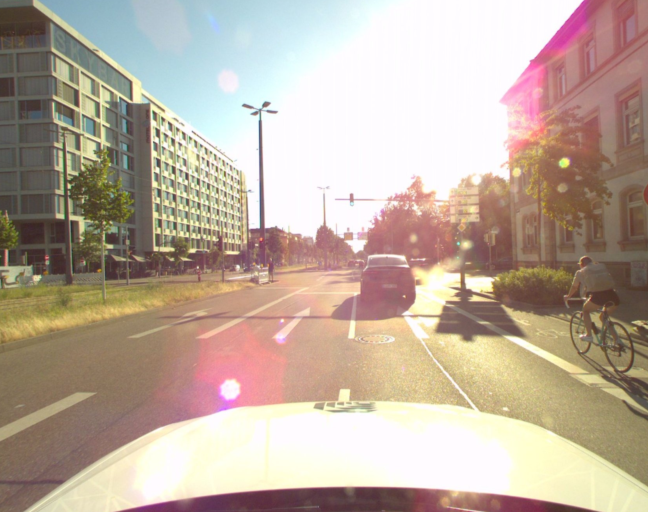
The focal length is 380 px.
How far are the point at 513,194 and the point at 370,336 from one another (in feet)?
72.0

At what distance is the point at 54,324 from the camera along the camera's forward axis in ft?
28.2

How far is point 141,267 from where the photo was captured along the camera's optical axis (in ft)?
231

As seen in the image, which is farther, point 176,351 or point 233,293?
point 233,293

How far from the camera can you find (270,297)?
15998 millimetres

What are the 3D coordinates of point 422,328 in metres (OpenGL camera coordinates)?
(2.20, -1.58, -8.32)

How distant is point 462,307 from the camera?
38.1 feet

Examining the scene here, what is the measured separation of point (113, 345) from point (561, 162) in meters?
14.9

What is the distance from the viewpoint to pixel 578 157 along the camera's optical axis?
37.6 ft

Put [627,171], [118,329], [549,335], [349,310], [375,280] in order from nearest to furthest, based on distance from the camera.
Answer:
1. [549,335]
2. [118,329]
3. [349,310]
4. [375,280]
5. [627,171]

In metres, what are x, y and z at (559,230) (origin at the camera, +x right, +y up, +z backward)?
(12.55, 1.34, -19.63)

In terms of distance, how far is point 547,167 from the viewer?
11338mm

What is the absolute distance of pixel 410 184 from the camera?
7468cm

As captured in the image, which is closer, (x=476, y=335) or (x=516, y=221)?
(x=476, y=335)

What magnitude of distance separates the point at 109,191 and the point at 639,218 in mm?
20011

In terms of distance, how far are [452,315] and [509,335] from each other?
2.75m

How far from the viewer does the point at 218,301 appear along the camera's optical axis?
1475cm

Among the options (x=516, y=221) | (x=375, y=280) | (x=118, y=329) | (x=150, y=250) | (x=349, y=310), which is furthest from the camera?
(x=150, y=250)

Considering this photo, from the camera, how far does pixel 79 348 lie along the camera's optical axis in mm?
6959

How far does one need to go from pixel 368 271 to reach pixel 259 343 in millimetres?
6664

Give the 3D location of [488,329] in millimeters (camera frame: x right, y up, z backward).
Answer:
(3524, -1550, -7953)

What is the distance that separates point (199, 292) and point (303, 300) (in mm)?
5319

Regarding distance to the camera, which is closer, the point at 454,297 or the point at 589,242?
the point at 454,297
